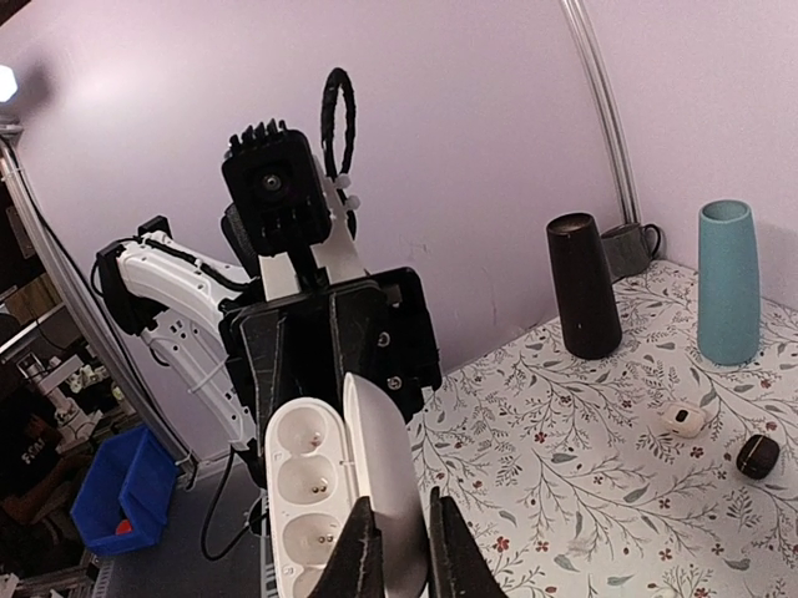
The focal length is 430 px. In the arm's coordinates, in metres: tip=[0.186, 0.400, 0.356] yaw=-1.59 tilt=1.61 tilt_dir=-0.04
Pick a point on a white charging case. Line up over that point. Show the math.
White charging case: pixel (326, 461)
Where the gripper would land: (406, 514)
Gap right in the picture ≈ -0.017 m
Gap up in the picture ≈ 0.014 m
Picture right, in the arm's axes = (cos(yaw), sin(yaw)) = (cos(-1.59), sin(-1.59)) = (-0.019, -1.000)
Picture up, in the arm's axes = (-sin(yaw), cos(yaw)) = (1.000, -0.019)
Move = gap right × picture right + gap up × picture up = -0.017 × (-0.019, -1.000) + 0.014 × (1.000, -0.019) = (0.014, 0.017) m
Goal = tip + move = (0.186, 0.400) + (0.014, 0.017) = (0.200, 0.417) m
Length of the move = √(0.014² + 0.017²) = 0.022 m
Lined up before moving (within 0.02 m)? 0.022 ≥ 0.02, so no
